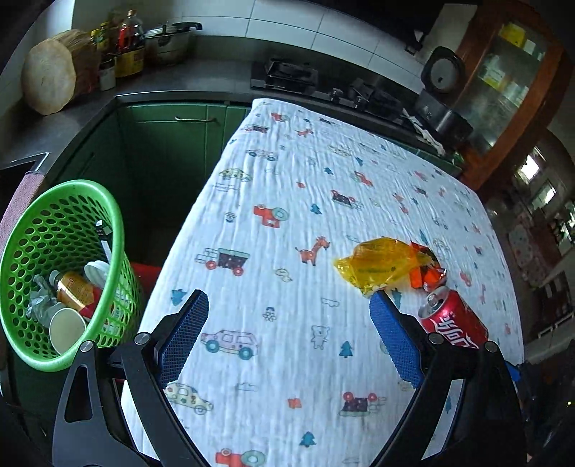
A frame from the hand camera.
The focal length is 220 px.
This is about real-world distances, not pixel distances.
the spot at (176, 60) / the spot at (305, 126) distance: 0.724 meters
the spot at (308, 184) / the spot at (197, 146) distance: 0.519 meters
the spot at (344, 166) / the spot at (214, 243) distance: 0.284 meters
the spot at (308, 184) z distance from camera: 0.339 meters
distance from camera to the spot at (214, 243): 0.241 meters
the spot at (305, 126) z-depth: 0.459 meters
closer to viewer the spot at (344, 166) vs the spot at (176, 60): the spot at (344, 166)
